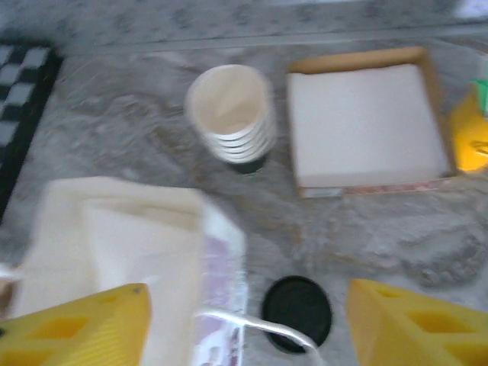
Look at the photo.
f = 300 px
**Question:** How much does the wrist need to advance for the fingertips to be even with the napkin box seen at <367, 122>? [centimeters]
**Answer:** Approx. 38.0 cm.

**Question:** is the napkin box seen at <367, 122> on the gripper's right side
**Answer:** Yes.

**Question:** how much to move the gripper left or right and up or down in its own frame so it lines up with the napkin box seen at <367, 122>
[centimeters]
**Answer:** Right 18.7 cm, then down 3.7 cm.

